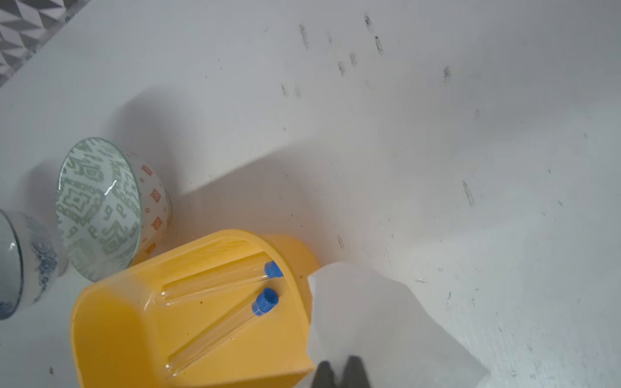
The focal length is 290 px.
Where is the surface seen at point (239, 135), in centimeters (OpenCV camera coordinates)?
(-6.3, -4.9, 26.7)

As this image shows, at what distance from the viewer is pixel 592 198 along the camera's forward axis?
0.549 feet

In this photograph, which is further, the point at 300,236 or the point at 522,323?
the point at 300,236

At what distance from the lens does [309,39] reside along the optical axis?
9.50 inches

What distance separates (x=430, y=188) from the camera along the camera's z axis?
20.3cm

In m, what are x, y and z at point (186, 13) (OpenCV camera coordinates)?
(-0.119, -0.162, 0.294)

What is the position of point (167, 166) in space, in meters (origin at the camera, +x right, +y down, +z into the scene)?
(-0.144, -0.025, 0.303)

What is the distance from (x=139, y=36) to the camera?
1.051 ft

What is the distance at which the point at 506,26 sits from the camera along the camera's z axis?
187 mm

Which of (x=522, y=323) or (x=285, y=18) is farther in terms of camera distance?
(x=285, y=18)

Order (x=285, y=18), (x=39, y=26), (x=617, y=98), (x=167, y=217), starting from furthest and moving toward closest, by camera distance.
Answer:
(x=39, y=26) > (x=167, y=217) > (x=285, y=18) > (x=617, y=98)

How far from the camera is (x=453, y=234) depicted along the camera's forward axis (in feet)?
0.648

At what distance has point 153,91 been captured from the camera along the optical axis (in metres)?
0.311

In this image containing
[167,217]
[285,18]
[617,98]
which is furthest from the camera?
[167,217]

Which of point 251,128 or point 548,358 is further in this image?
point 251,128

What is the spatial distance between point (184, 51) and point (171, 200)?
137 millimetres

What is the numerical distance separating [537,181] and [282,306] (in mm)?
202

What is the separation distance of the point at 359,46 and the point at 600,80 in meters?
0.149

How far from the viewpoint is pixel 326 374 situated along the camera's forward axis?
0.082 m

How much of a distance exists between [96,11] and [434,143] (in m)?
0.393

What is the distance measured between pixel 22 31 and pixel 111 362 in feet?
1.315

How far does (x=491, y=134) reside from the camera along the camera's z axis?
0.621 ft

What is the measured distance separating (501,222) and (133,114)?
0.355m
